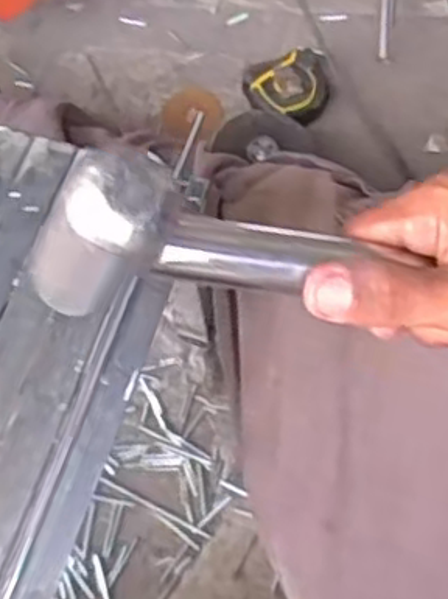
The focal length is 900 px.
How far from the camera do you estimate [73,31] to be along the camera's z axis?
3.198 ft

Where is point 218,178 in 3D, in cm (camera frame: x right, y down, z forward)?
(-0.4, -8.7, 64.0)

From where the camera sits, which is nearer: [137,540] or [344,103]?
[137,540]

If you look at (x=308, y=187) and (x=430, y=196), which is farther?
(x=308, y=187)

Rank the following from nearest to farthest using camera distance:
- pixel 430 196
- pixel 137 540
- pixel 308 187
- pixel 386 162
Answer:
pixel 430 196 < pixel 308 187 < pixel 137 540 < pixel 386 162

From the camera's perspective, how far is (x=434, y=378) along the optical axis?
448 mm

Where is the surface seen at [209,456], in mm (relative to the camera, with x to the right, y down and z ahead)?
(-12, 132, 821)

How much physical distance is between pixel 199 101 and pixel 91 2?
178mm

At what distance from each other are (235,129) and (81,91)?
0.740 ft

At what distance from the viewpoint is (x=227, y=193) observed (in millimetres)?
619

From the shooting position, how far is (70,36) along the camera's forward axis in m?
0.97

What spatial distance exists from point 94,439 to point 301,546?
10.6cm

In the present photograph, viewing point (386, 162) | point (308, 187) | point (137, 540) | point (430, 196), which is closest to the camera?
point (430, 196)

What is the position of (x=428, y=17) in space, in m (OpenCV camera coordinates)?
(0.226, -0.310, 0.952)

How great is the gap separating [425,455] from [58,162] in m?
0.24

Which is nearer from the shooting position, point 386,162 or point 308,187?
point 308,187

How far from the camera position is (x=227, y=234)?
0.34 meters

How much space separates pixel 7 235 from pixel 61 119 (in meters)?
0.33

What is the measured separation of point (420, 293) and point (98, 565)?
53.7cm

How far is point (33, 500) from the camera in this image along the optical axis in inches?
16.77

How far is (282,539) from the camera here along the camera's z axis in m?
0.44

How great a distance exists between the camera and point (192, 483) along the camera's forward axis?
0.81 meters

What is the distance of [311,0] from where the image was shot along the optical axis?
95.7cm
